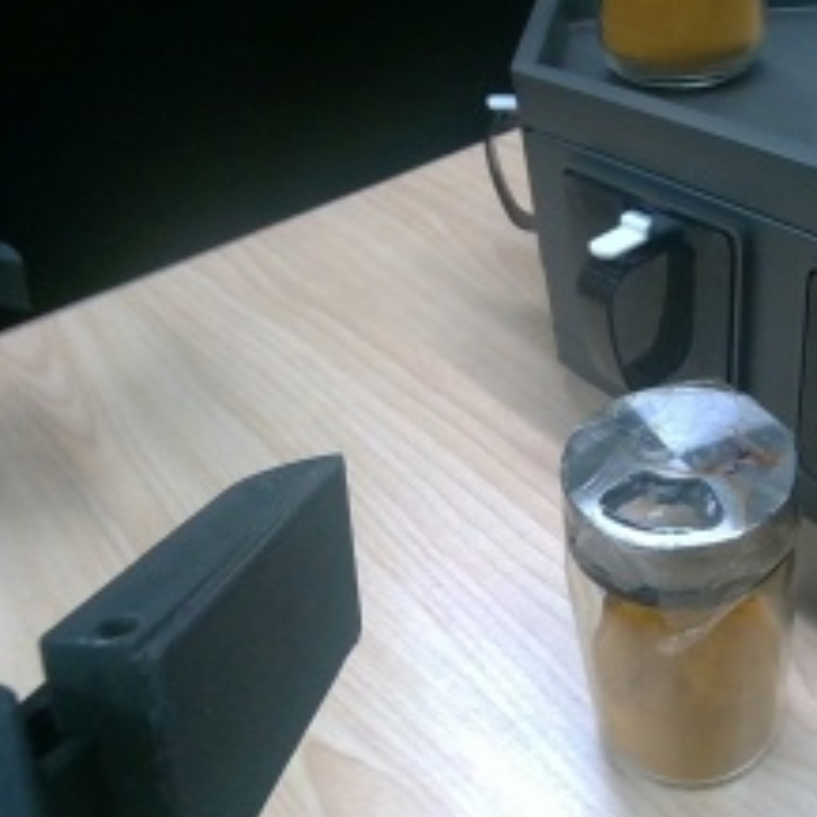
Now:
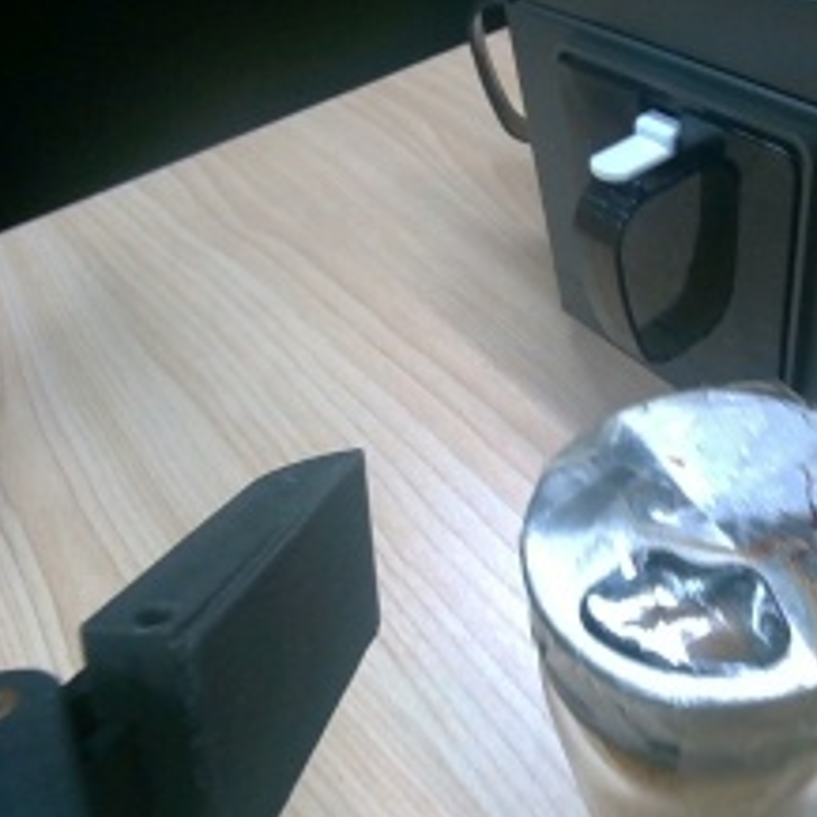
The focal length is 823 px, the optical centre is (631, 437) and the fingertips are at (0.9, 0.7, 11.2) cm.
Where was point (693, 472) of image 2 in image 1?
[666, 430]
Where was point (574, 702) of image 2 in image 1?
[594, 569]
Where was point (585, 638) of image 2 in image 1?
[602, 518]
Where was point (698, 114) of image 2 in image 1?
[665, 213]
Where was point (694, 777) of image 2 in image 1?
[671, 607]
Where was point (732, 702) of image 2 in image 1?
[689, 545]
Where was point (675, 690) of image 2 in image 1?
[656, 541]
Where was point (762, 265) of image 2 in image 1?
[712, 317]
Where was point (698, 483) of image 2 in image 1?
[669, 436]
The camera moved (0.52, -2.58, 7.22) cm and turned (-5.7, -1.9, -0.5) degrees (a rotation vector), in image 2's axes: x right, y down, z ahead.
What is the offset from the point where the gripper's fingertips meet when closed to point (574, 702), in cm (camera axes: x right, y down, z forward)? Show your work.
Match in image 1: (594, 569)
Lens distortion: small
Without the rotation = (594, 569) rotated by (5.7, 1.9, 0.5) degrees = (621, 486)
Parallax in y = 486 - 702 = -216 px
Pixels from centre = 486 - 437 = 49 px
Depth = (focal length * move down - pixels from centre * move ahead) / parallax = (823 * (-2.58) - 49 * 7.22) / (-216) = (-2123.34 - 353.78) / (-216) = -2477.12 / (-216) = 11.5 cm
Right of the camera = (x - centre x) * depth / focal length = (574 - 631) * 11.5 / 823 = -0.8 cm
Down from the camera = (y - centre y) * depth / focal length = (702 - 437) * 11.5 / 823 = 3.7 cm
Offset = (right, down, depth) - fingertips = (-0.8, 3.7, 11.5) - (0.9, 0.7, 11.2) = (-1.7, 3.0, 0.3) cm
Is that point where the fingertips would close? no
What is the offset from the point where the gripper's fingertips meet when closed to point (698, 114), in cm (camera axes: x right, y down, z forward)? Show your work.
Match in image 1: (665, 213)
Lens distortion: small
Without the rotation = (665, 213) rotated by (5.7, 1.9, 0.5) degrees = (696, 122)
Parallax in y = 122 - 114 = 8 px, too small to triangulate
Depth by eye ~ 20.6 cm
Right of the camera = (x - centre x) * depth / focal length = (698 - 631) * 20.6 / 823 = 1.7 cm
Down from the camera = (y - centre y) * depth / focal length = (114 - 437) * 20.6 / 823 = -8.1 cm
Offset = (right, down, depth) - fingertips = (1.7, -8.1, 20.6) - (0.9, 0.7, 11.2) = (0.8, -8.8, 9.4) cm
Is that point where the fingertips would close? no
